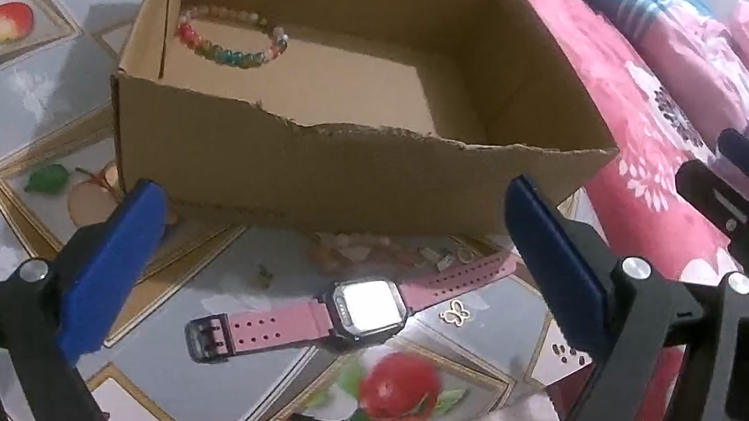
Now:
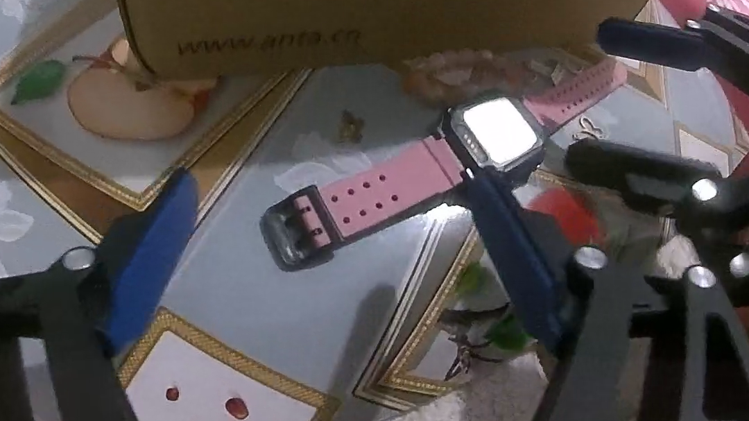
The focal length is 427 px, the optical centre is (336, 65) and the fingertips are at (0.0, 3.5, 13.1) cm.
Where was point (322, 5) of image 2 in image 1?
[258, 195]
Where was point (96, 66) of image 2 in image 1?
[92, 181]
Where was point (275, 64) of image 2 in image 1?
[221, 218]
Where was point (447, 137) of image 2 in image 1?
[327, 302]
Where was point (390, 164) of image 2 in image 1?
[281, 312]
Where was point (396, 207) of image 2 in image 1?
[277, 341]
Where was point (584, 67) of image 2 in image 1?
[474, 258]
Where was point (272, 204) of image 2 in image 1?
[195, 318]
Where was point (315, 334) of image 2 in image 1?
[204, 405]
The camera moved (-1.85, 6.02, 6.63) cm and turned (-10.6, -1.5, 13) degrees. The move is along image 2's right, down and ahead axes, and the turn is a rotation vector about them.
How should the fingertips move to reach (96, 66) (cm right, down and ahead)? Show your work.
Match in image 1: (92, 181)
Lens distortion: too large to triangulate
Depth by eye ≈ 17.6 cm
Right of the camera ≈ -11.1 cm
Down from the camera ≈ 0.1 cm
Offset = (right, down, depth) − fingertips = (-11.1, 0.1, 17.6) − (0.0, 3.5, 13.1) = (-11.1, -3.4, 4.5) cm
Would the fingertips close on that exact spot? no
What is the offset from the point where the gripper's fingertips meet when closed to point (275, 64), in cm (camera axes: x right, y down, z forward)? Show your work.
Match in image 1: (221, 218)
Lens distortion: too large to triangulate
Depth by eye ≈ 18.6 cm
Right of the camera = (x − centre x) × depth ÷ focal length = (275 − 336) × 18.6 ÷ 427 = -2.7 cm
Down from the camera = (y − centre y) × depth ÷ focal length = (64 − 65) × 18.6 ÷ 427 = 0.0 cm
Offset = (right, down, depth) − fingertips = (-2.7, 0.0, 18.6) − (0.0, 3.5, 13.1) = (-2.7, -3.5, 5.5) cm
Would the fingertips close on that exact spot? no
